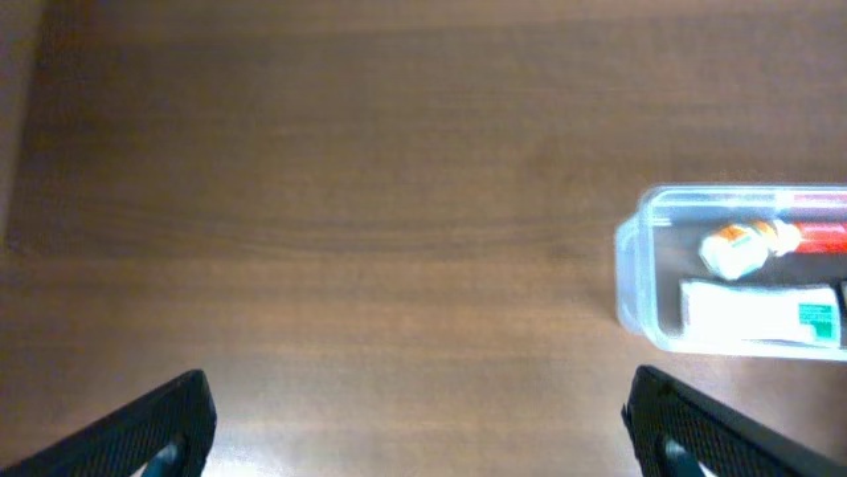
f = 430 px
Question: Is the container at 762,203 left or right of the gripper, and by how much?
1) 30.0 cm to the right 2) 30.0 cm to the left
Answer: 1

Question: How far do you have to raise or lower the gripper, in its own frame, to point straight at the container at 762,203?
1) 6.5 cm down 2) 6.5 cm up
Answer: 1

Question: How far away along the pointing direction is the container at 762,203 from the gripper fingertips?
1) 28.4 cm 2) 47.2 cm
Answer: 1

